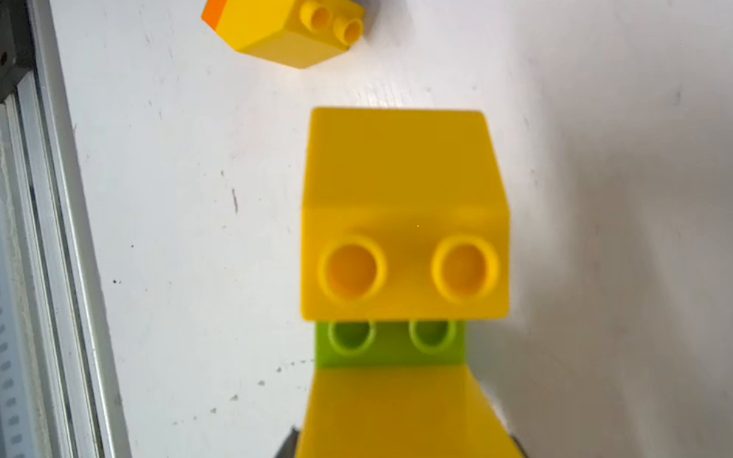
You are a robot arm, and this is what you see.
Query: Give me the direct distance from the light green plate at 390,344 to pixel 55,364.
A: 16 centimetres
B: 29 centimetres
Result: B: 29 centimetres
Query: How much further from the lens than pixel 331,66 is pixel 207,56?
A: 4 centimetres
B: 31 centimetres
C: 15 centimetres
D: 8 centimetres
Result: A: 4 centimetres
Query: What's the depth to the light green plate at 390,344?
A: 14 centimetres
B: 21 centimetres
C: 32 centimetres
D: 9 centimetres
Result: D: 9 centimetres
Query: I need the actual distance from pixel 570,414 to pixel 695,172, not the on-screen one.
A: 12 centimetres
B: 7 centimetres
Result: B: 7 centimetres
